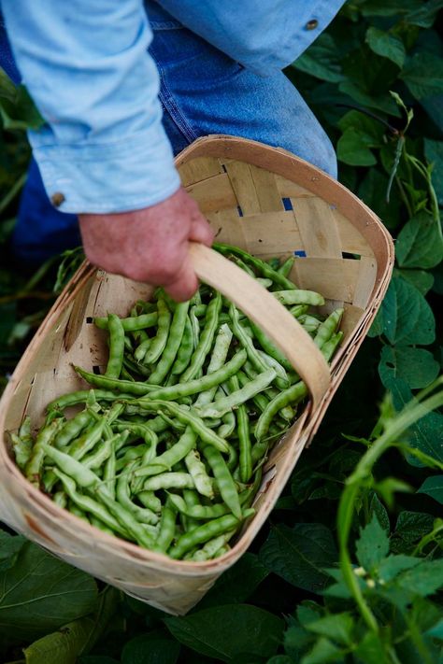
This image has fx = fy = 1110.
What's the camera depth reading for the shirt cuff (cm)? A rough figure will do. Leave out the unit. 91
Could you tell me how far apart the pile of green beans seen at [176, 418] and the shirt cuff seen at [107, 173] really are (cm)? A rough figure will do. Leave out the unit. 27
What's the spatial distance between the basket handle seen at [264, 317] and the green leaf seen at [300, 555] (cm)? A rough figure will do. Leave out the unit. 27
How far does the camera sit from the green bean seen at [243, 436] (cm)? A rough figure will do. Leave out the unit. 107
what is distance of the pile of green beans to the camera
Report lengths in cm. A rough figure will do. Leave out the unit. 107
